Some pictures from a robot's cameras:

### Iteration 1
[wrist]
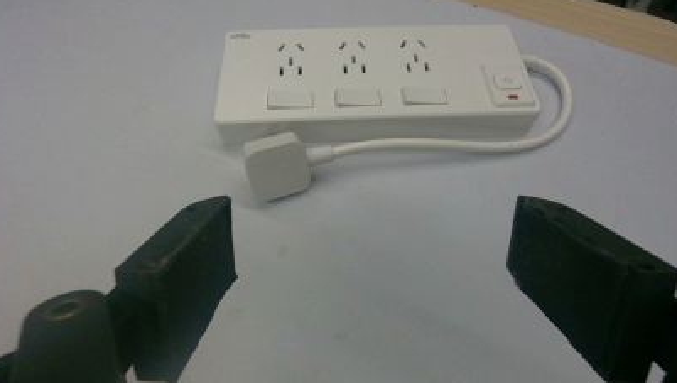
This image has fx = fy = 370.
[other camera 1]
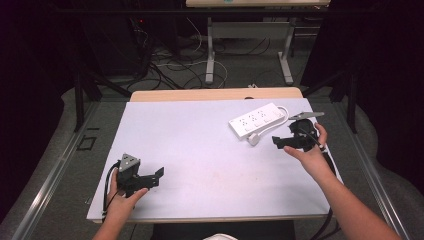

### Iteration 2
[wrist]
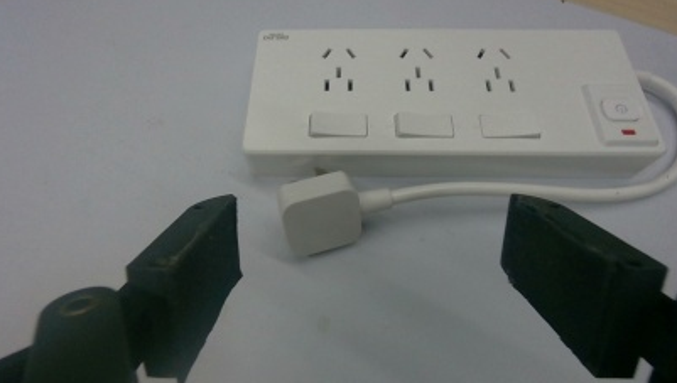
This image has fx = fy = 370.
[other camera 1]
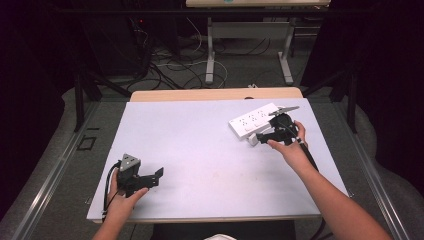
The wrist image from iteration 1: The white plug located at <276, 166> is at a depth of 0.213 metres.
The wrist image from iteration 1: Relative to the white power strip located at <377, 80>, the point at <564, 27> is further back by 0.097 metres.
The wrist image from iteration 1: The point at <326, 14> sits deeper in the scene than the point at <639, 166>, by 0.071 metres.
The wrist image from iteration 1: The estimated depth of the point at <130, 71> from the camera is 0.284 metres.
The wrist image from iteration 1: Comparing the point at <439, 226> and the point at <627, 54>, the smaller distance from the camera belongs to the point at <439, 226>.
